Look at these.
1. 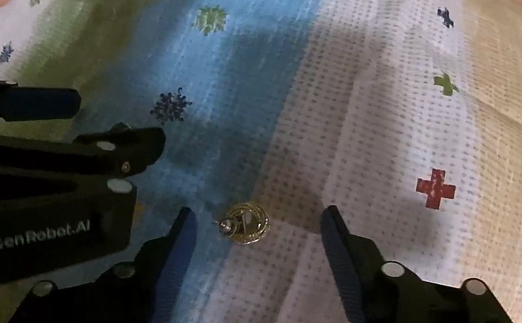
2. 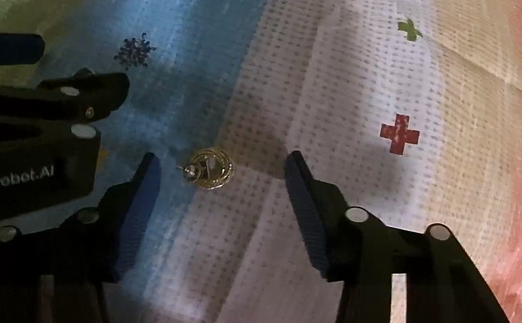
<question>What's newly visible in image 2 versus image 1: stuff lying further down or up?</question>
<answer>down</answer>
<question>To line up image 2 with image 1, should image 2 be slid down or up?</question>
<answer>down</answer>
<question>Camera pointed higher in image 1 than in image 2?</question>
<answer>yes</answer>
